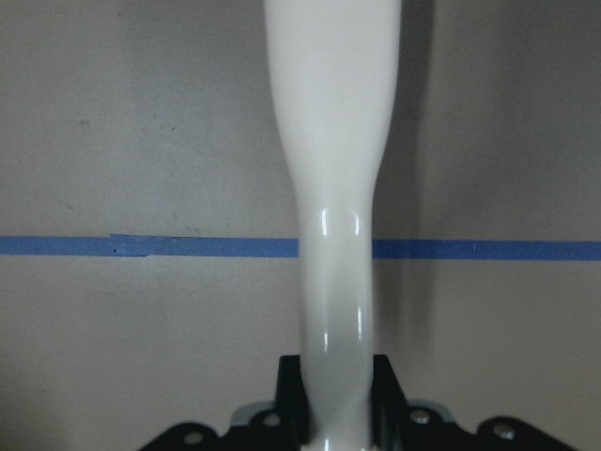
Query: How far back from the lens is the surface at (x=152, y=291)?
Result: The surface at (x=152, y=291) sits about 21.9 centimeters away.
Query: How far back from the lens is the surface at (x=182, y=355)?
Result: The surface at (x=182, y=355) sits about 23.1 centimeters away.
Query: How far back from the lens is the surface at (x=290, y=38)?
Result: The surface at (x=290, y=38) sits about 13.3 centimeters away.
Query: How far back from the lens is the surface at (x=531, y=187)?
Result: The surface at (x=531, y=187) sits about 19.9 centimeters away.
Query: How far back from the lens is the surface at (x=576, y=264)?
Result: The surface at (x=576, y=264) sits about 21.1 centimeters away.
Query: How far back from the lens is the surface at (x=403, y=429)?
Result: The surface at (x=403, y=429) sits about 10.9 centimeters away.
